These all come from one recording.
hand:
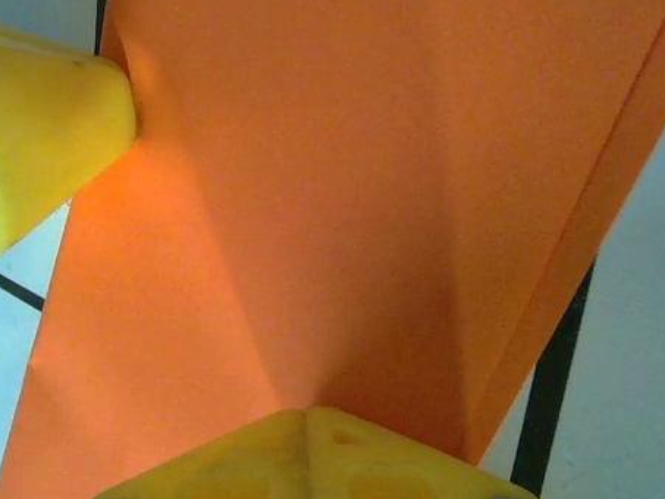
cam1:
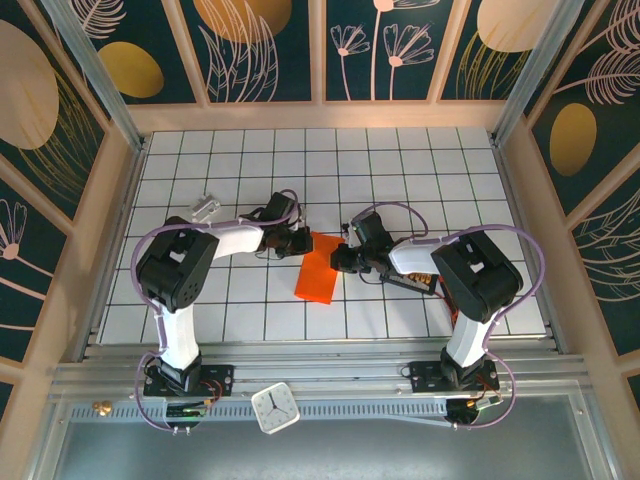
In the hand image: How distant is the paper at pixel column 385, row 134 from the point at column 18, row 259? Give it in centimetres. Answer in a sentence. The straight-line distance between the point at column 18, row 259 and the paper at pixel column 385, row 134 is 11.3 cm.
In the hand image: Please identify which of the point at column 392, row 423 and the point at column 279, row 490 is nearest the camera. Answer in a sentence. Between the point at column 392, row 423 and the point at column 279, row 490, the one that comes first in depth is the point at column 279, row 490.
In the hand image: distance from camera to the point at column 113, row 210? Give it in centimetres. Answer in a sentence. By my estimate, the point at column 113, row 210 is 11.9 cm from the camera.
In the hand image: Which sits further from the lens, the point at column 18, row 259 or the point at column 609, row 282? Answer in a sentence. Between the point at column 18, row 259 and the point at column 609, row 282, the one that lies farther from the camera is the point at column 18, row 259.
